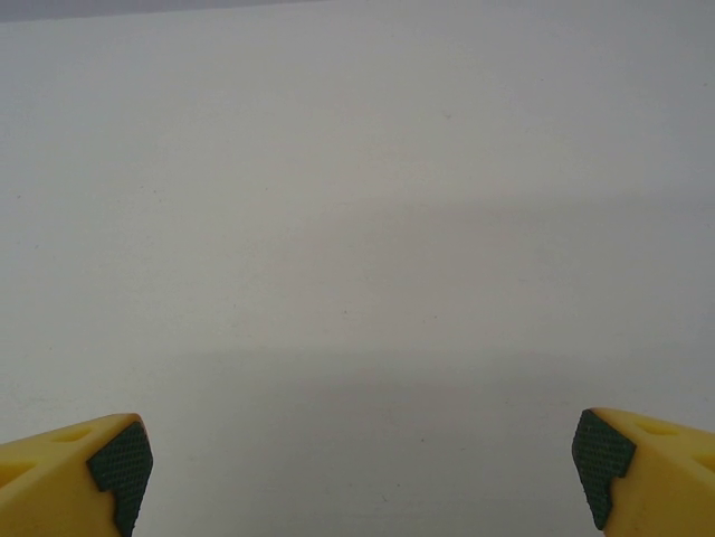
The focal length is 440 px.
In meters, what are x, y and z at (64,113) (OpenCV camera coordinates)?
(-0.191, -0.099, 0.279)

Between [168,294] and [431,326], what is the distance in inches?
4.35

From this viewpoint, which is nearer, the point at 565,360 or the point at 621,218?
the point at 565,360

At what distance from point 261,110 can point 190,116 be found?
44 millimetres

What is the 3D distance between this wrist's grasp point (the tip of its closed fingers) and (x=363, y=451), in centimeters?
5.2

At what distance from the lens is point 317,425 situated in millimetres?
146

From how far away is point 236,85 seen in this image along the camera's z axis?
0.285m

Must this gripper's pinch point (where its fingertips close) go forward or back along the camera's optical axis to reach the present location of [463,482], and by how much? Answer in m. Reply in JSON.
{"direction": "forward", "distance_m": 0.039}

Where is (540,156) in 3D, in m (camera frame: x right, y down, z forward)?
(0.093, -0.058, 0.224)

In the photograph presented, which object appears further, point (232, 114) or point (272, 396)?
point (232, 114)

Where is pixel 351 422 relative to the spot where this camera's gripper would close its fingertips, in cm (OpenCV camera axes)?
(-0.4, 1.6, 5.3)

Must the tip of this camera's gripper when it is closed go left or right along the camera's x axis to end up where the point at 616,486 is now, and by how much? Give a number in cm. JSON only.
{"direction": "right", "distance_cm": 4.7}

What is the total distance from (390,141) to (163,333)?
150 millimetres

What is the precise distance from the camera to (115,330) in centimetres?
17.5

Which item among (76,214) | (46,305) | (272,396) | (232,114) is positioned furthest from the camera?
(232,114)

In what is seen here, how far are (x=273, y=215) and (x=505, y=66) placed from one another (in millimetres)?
185

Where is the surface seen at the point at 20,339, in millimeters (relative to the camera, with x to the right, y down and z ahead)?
(-137, 29, 175)

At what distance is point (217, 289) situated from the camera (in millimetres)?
184

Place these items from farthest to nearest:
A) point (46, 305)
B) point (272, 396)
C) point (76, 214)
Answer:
point (76, 214) → point (46, 305) → point (272, 396)

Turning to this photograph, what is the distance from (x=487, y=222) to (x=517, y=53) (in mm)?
160

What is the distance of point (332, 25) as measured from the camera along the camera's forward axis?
1.091 feet

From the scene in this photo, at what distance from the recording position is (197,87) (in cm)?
28.7

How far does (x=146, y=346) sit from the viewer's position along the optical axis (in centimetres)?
16.9

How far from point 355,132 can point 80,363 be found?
174 millimetres

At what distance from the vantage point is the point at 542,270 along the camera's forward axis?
0.180 m

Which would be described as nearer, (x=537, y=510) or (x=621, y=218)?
(x=537, y=510)

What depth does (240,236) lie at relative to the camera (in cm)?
20.2
